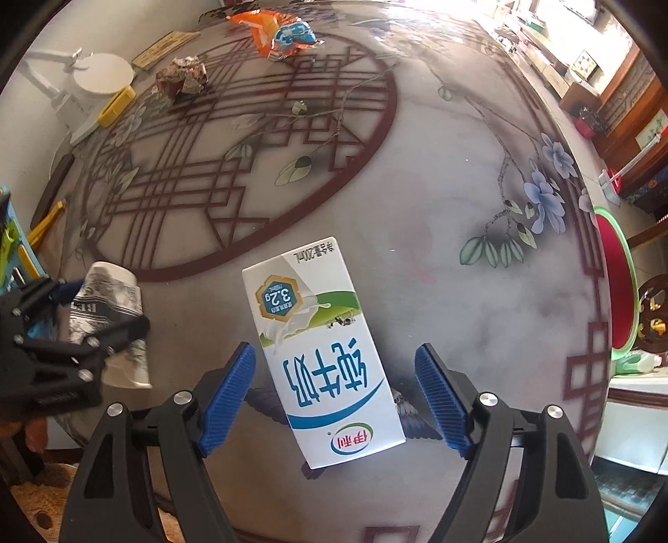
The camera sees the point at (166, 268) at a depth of one hundred seventy-three millimetres.
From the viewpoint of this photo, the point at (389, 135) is one hundred eighty-eight millimetres away.
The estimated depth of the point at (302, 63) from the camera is two hundred twenty-five millimetres.
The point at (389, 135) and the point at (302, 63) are one hundred sixty-eight millimetres apart.
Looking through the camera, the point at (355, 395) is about one hundred ten millimetres away.
